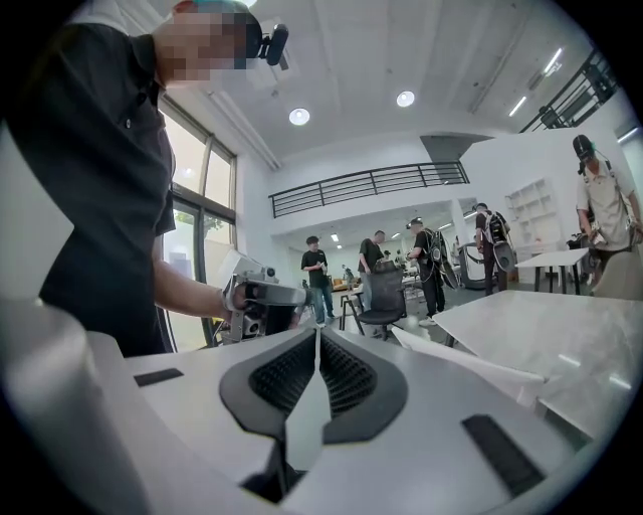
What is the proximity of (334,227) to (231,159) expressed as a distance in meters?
3.648

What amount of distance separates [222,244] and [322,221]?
2.620 m

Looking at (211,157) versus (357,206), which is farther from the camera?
(357,206)

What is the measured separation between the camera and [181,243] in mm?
1973

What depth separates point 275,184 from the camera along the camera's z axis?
466.9cm

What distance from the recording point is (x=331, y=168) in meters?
4.311

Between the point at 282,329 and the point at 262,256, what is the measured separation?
385.4 centimetres

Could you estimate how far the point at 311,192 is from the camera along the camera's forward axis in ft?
14.504

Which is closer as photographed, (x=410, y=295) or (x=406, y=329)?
(x=406, y=329)

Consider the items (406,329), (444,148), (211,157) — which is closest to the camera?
(406,329)

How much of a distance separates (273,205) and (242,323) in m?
4.911

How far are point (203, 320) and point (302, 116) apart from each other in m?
5.080

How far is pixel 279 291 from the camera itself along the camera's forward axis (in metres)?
0.201

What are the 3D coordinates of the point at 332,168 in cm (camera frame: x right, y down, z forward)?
(36.3, -265.3, 430.8)

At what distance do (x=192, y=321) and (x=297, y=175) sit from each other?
15.330ft

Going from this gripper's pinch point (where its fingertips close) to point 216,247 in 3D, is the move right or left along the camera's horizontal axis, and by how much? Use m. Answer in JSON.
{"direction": "left", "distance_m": 2.096}

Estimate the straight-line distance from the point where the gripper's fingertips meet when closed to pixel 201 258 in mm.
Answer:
3005

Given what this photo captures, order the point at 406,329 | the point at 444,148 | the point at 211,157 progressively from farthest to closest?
the point at 444,148 → the point at 211,157 → the point at 406,329

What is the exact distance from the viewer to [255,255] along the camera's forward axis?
3.536m

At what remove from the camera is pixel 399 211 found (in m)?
4.082

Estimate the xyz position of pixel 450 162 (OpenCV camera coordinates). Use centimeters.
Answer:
(410.9, -290.4, 346.1)

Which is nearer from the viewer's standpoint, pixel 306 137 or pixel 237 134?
pixel 237 134

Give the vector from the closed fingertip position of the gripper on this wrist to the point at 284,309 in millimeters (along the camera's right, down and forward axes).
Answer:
(-54, 42, 144)

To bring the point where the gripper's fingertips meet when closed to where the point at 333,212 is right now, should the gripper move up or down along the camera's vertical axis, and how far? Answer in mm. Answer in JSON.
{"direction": "up", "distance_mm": 1236}

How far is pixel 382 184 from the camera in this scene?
13.134 ft

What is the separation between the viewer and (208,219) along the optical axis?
103.17 inches

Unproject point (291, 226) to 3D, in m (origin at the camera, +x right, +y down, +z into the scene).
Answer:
(-0.844, -0.823, 4.419)
